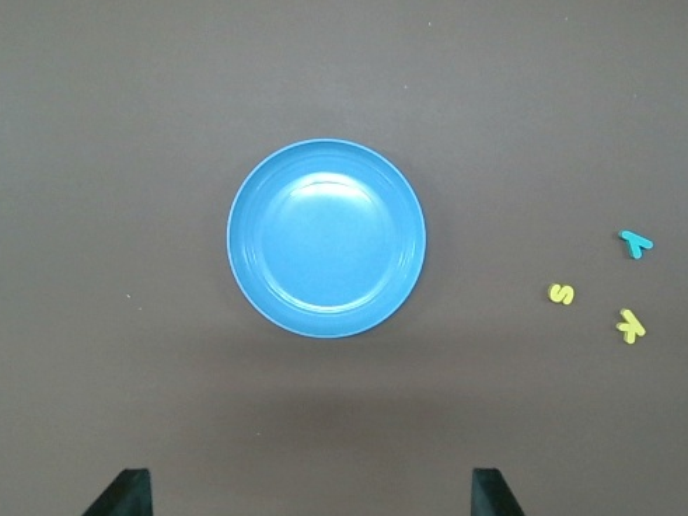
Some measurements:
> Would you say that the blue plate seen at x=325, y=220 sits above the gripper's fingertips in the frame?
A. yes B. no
A
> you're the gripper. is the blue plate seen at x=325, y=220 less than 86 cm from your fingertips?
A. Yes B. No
A
